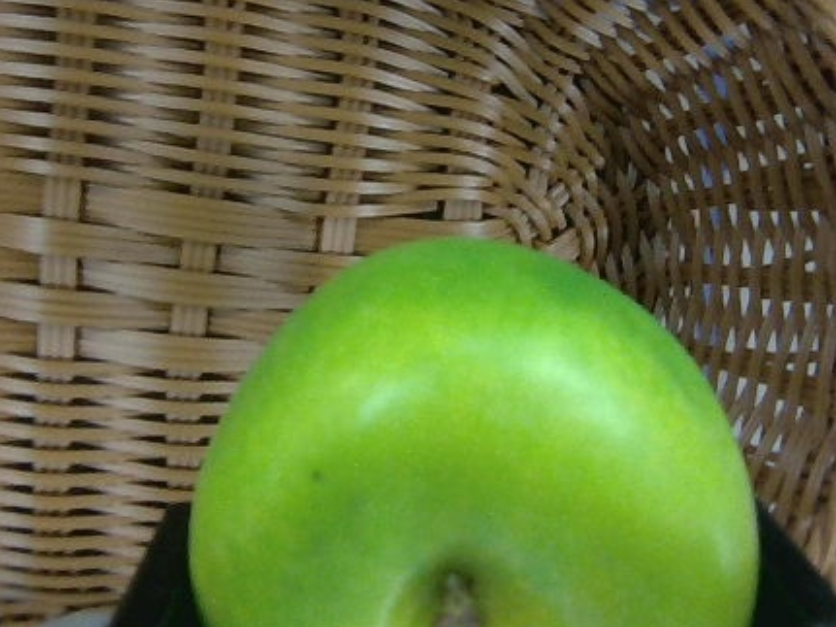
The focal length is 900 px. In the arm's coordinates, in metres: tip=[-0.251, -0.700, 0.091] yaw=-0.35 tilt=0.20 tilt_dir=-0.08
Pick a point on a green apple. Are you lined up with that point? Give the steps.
Green apple: at (474, 464)
Spot straight below the gripper: (456, 526)
Error right in the picture ≈ -0.007 m
Error up in the picture ≈ 0.024 m
Picture right, in the arm's axes = (cos(yaw), sin(yaw)) = (cos(-0.35), sin(-0.35)) = (0.939, -0.343)
Picture up, in the arm's axes = (-sin(yaw), cos(yaw)) = (0.343, 0.939)
Move = error right · picture right + error up · picture up = -0.007 · (0.939, -0.343) + 0.024 · (0.343, 0.939) = (0.002, 0.025) m
New position = tip + move = (-0.251, -0.700) + (0.002, 0.025) = (-0.249, -0.675) m
Length of the move = √(0.002² + 0.025²) = 0.025 m
Lined up (within 0.02 m)? 0.025 ≥ 0.02, so no
